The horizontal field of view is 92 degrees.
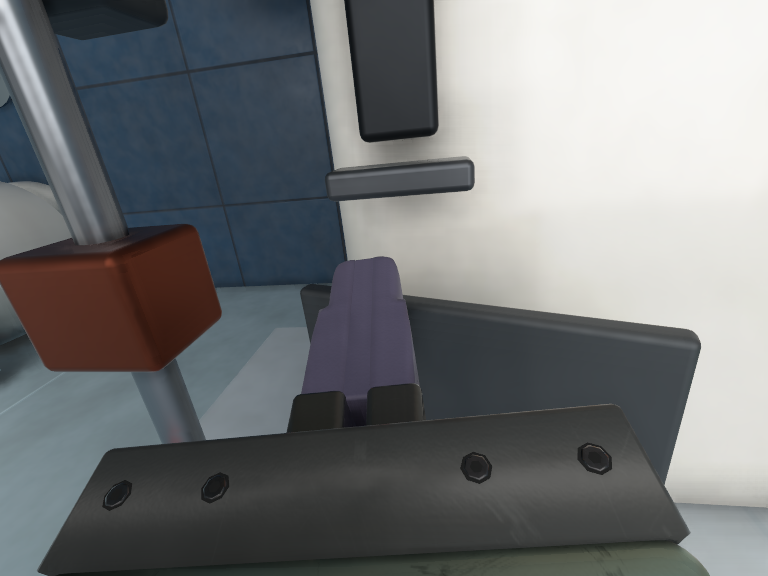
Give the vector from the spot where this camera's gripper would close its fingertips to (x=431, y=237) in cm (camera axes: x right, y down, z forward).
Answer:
(3.0, -3.3, 7.4)

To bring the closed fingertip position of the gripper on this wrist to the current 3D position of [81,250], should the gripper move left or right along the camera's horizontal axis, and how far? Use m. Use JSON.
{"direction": "left", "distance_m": 0.107}

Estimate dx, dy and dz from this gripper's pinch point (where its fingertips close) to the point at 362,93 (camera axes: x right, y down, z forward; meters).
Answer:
(-0.005, -0.083, 0.019)

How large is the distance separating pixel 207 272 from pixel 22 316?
2.61 inches

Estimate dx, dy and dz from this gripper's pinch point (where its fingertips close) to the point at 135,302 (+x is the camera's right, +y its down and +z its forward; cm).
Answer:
(-8.6, 0.1, 0.2)

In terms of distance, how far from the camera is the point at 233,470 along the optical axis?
0.209 ft

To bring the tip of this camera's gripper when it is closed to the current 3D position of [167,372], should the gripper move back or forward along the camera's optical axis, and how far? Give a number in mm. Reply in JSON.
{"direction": "forward", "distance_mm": 40}

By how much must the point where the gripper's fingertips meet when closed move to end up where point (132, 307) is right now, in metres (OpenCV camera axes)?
(-0.087, 0.002, 0.002)

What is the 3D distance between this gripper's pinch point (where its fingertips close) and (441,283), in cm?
9.2

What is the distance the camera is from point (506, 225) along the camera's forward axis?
197 mm

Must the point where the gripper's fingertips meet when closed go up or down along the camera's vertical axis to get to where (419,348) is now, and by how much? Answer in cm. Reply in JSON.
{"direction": "down", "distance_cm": 2.0}

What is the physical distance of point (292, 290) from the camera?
116.1cm

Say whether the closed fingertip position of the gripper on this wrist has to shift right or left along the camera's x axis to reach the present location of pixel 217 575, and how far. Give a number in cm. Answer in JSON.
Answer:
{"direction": "left", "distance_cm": 2.0}

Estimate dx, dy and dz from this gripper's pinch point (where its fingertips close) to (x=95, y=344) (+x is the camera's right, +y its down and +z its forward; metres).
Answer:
(-0.107, 0.017, 0.010)

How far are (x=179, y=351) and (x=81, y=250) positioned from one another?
0.051 metres

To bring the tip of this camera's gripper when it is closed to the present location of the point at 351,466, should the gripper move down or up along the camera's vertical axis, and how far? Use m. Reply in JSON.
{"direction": "down", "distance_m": 0.025}

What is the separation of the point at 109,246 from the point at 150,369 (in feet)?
0.159

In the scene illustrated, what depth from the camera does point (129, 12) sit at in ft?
0.466

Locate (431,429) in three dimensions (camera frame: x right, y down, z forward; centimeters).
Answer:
(0.8, 2.4, 6.4)

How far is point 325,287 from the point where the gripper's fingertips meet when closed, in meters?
0.047
